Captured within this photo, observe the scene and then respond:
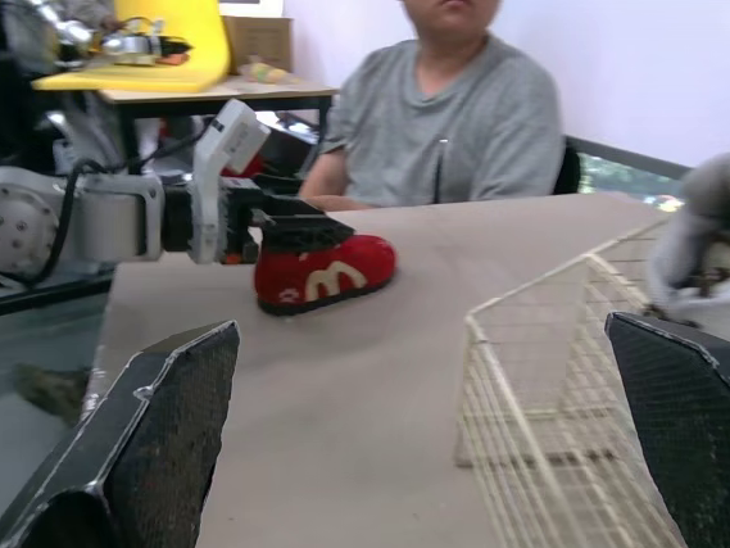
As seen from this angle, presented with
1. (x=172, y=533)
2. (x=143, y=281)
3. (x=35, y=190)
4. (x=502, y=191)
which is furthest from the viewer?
(x=502, y=191)

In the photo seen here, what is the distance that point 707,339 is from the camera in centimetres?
7.5

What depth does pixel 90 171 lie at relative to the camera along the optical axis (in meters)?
0.35

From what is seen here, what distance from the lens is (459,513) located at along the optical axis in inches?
10.46

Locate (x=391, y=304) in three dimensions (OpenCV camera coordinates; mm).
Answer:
(24, 28, 460)

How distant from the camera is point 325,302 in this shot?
17.99 inches

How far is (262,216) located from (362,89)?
65.8cm

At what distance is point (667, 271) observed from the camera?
7.49 inches

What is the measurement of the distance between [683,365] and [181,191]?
0.36 meters

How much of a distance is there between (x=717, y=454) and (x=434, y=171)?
84.8 cm

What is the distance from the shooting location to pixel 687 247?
18.7 centimetres

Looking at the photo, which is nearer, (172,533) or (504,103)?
(172,533)

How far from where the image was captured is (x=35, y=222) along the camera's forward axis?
0.32 meters

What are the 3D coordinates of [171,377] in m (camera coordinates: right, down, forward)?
(-0.027, 0.015, 0.072)

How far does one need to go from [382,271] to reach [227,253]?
15.1 cm

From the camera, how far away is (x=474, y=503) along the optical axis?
27.1cm

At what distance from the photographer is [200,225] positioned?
0.37m

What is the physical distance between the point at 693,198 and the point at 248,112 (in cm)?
29.2

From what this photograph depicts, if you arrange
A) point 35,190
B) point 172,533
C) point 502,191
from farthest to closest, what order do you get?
1. point 502,191
2. point 35,190
3. point 172,533

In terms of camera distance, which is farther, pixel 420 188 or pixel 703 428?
pixel 420 188

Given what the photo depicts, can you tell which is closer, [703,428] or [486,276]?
[703,428]

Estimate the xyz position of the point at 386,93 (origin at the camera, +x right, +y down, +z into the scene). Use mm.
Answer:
(40, -338, 943)
